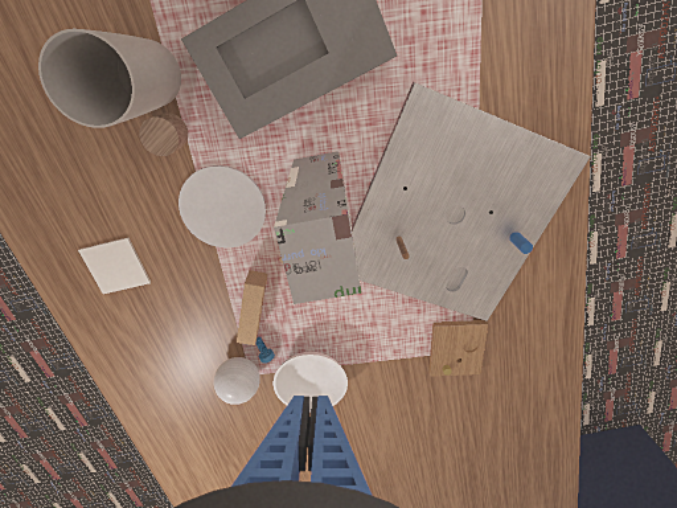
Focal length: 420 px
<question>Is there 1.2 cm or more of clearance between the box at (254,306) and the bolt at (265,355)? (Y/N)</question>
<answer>N.</answer>
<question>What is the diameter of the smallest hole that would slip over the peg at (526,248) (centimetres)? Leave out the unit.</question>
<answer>1.3</answer>
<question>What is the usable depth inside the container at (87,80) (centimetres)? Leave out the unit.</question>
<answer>11.3</answer>
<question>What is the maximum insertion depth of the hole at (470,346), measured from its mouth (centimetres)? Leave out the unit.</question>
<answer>0.3</answer>
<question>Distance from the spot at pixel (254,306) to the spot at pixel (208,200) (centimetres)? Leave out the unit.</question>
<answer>12.8</answer>
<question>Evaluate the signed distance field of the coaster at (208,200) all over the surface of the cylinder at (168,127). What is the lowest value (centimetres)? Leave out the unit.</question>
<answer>2.7</answer>
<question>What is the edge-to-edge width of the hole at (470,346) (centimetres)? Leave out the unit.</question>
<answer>1.9</answer>
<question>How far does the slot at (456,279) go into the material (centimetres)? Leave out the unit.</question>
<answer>0.5</answer>
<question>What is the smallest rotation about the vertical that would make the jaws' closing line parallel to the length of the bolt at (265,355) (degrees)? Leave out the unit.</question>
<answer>70</answer>
